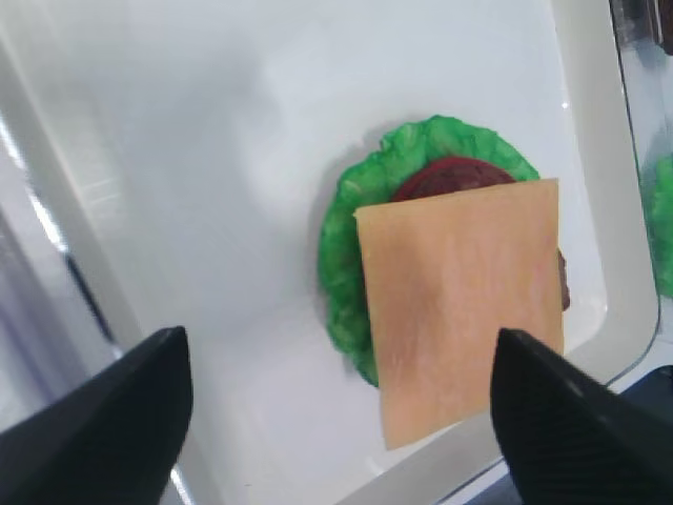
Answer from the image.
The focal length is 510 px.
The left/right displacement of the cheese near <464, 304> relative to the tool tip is 45mm right.
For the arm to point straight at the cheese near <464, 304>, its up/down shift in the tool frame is 22mm down.
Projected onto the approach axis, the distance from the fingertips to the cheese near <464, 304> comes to 58mm.
